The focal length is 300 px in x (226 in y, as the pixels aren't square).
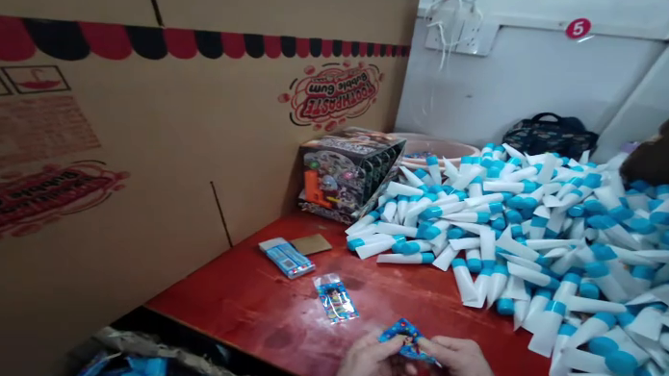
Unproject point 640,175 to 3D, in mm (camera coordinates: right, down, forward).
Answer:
(619, -38, 530)

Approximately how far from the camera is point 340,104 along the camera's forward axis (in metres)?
0.710

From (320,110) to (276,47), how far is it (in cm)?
18.1

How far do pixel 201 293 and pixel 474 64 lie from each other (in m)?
0.978

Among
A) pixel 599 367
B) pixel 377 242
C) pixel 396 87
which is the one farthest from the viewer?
pixel 396 87

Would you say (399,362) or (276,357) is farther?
(276,357)

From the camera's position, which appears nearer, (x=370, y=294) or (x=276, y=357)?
(x=276, y=357)

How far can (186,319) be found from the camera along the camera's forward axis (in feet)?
1.450

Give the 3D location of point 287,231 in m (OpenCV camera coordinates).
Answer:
(-0.090, 0.119, 0.626)

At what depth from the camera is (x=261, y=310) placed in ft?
1.494

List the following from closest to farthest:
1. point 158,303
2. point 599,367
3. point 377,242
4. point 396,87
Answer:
point 599,367, point 158,303, point 377,242, point 396,87

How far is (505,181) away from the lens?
643mm

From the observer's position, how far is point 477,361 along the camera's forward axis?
10.90 inches

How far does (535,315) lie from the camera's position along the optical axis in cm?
40.0

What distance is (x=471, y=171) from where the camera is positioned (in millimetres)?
659

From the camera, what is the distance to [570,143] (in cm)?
72.2

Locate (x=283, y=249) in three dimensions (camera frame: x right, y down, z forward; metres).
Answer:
(-0.090, 0.151, 0.567)

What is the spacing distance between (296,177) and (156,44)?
0.366m

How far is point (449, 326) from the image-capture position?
40.5 centimetres

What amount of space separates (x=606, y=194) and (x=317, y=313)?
0.625 m

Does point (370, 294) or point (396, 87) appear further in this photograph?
point (396, 87)

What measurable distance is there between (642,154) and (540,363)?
54.6 cm

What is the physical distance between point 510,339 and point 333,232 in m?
0.403
